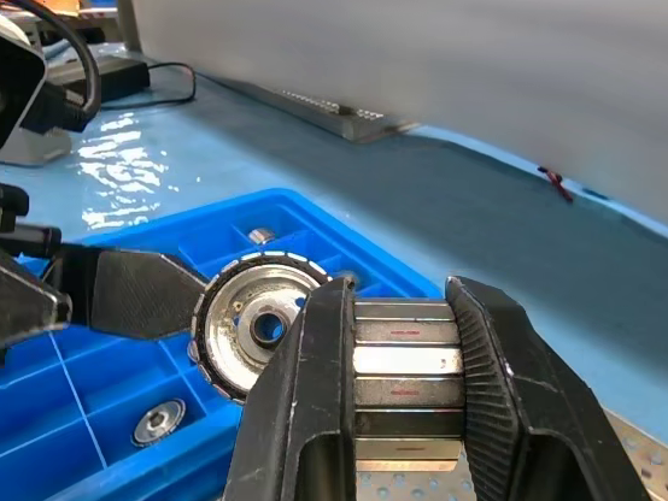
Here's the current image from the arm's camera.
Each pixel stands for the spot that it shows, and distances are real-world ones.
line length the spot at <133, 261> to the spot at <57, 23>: 11.2 centimeters.
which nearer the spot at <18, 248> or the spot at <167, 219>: The spot at <18, 248>.
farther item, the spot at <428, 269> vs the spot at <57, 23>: The spot at <428, 269>.
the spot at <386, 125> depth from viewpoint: 79.6 centimeters.
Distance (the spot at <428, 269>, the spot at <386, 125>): 40.1 centimeters.
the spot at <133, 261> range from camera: 15.0 centimeters.
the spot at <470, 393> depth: 7.5 centimeters.
